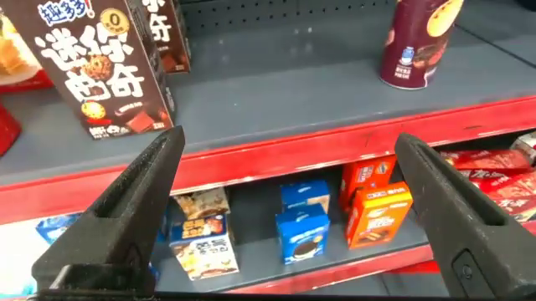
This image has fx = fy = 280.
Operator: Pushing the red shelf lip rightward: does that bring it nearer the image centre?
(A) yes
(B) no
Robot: (A) yes
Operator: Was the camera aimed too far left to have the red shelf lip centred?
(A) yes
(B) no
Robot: (B) no
